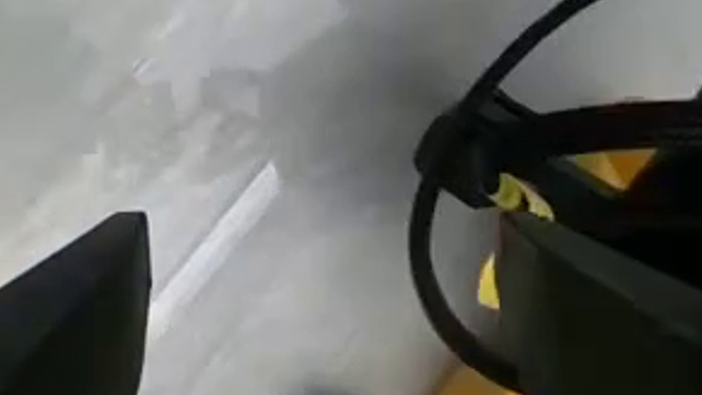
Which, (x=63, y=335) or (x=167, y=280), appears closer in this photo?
(x=63, y=335)

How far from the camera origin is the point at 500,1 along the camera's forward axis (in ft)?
1.04

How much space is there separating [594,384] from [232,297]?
0.707ft

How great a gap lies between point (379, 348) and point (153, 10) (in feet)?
0.52

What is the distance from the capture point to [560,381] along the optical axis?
95 millimetres

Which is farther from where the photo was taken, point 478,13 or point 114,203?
point 478,13

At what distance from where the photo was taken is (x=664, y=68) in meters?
0.35

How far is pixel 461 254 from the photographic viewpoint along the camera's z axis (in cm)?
32.7

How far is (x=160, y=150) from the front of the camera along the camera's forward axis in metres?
0.27

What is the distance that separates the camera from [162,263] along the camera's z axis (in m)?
0.28

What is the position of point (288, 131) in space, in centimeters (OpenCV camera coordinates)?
(-2.4, -2.5, 29.0)

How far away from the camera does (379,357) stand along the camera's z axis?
320mm

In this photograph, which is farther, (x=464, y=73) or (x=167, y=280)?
(x=464, y=73)

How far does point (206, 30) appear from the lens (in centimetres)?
27.1

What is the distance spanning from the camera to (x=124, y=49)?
26.1 centimetres

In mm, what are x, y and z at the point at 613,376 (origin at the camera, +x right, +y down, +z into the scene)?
(26, 18, 85)

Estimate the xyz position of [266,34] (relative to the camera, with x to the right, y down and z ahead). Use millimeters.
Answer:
(-31, -59, 280)

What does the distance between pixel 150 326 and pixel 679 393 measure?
0.23 metres

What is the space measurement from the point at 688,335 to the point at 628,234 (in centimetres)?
15.9

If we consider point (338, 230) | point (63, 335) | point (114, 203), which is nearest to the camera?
point (63, 335)

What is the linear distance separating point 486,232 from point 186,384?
0.436ft

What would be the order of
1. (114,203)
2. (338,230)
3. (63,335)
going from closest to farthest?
1. (63,335)
2. (114,203)
3. (338,230)

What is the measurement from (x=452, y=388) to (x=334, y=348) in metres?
0.05
